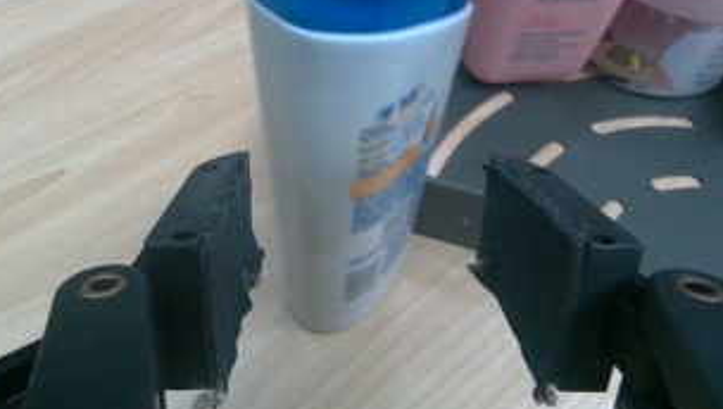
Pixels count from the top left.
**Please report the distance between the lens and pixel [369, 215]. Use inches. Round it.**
Approximately 6 inches.

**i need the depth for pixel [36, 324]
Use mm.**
Approximately 202 millimeters.

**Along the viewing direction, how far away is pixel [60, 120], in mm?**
Approximately 261 millimeters.

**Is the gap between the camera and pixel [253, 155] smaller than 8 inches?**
No.

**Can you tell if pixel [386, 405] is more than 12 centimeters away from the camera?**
Yes.

